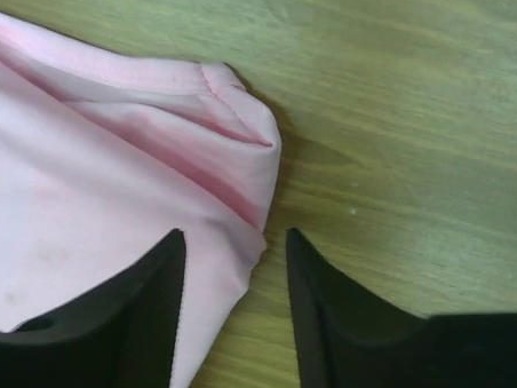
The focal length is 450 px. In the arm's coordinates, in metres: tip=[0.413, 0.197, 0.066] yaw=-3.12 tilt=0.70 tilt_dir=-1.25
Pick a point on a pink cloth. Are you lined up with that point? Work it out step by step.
Pink cloth: at (46, 155)
Going straight down, the gripper lands at: (260, 208)
Gap right in the image ≈ -0.099 m
Gap up in the image ≈ 0.020 m
Image right, in the arm's axes = (cos(yaw), sin(yaw)) = (cos(-3.12), sin(-3.12)) = (-1.000, -0.022)
Image up, in the arm's axes = (-sin(yaw), cos(yaw)) = (0.022, -1.000)
Move = gap right × image right + gap up × image up = -0.099 × (-1.000, -0.022) + 0.020 × (0.022, -1.000) = (0.099, -0.018) m
New position = tip + move = (0.413, 0.197) + (0.099, -0.018) = (0.512, 0.179) m
Distance to move = √(0.099² + (-0.018)²) = 0.101 m
Lined up (within 0.02 m)? 0.101 ≥ 0.02, so no
